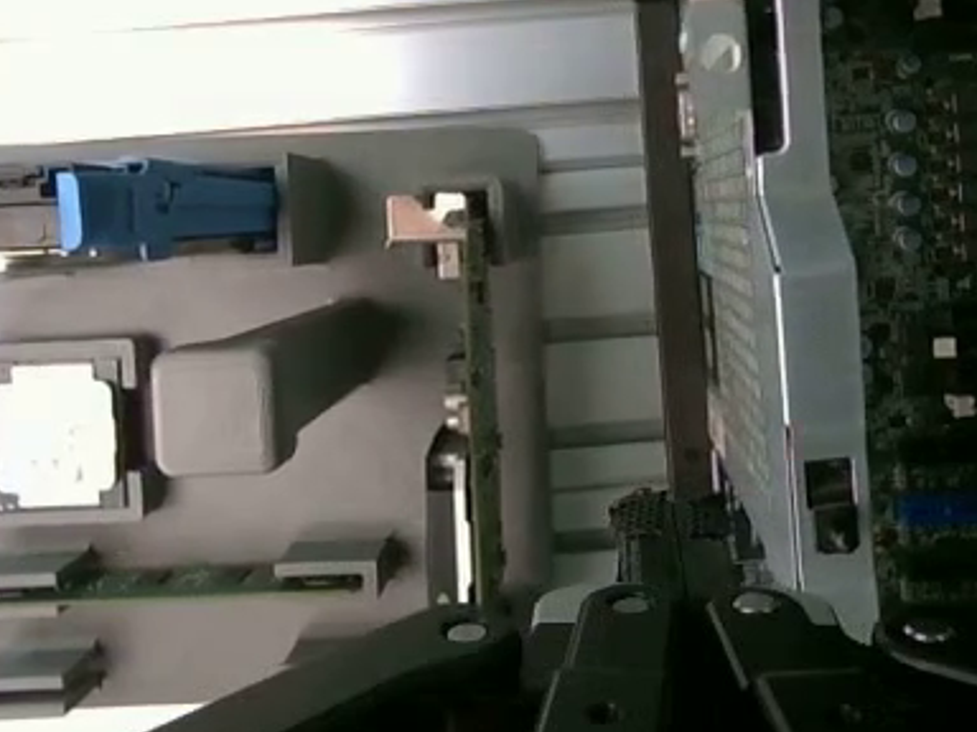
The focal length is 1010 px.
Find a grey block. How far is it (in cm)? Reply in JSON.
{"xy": [29, 684], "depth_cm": 34.2}
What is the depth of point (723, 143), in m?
0.265
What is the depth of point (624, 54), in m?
0.371
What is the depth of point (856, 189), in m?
0.355
